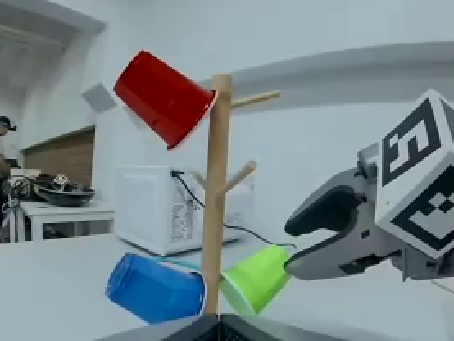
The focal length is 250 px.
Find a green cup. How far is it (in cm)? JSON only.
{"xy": [254, 279], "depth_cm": 25.0}
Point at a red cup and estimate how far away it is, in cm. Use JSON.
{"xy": [167, 99], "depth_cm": 19.6}
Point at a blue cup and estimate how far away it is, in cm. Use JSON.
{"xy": [156, 290], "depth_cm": 20.3}
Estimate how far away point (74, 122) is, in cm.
259.9
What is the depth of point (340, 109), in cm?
89.8
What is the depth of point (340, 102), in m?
0.899
